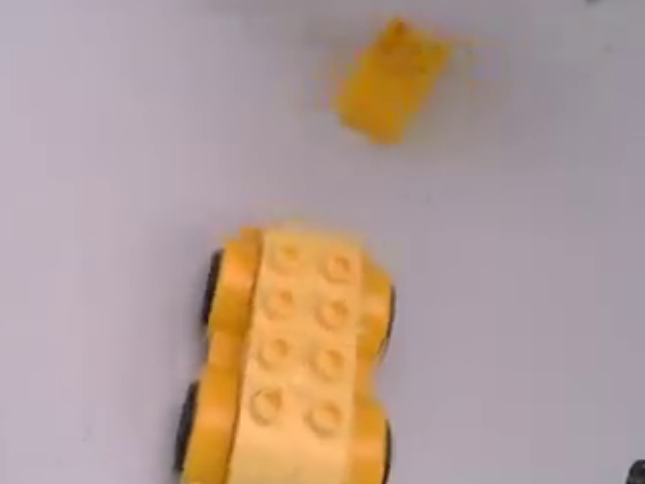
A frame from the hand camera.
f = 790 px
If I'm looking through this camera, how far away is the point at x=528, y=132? Looks like 0.355 meters.
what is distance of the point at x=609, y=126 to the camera That's 0.367 meters.
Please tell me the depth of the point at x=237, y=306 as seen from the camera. Depth: 0.244 meters.
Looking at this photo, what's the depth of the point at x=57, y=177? Somewhere near 0.287 meters.
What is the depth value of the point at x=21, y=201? It's roughly 0.278 meters from the lens.
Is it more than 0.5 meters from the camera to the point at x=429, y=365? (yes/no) No.
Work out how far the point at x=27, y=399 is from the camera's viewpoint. Its depth is about 0.242 meters.
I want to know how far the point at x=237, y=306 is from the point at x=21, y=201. The distance is about 0.097 meters.
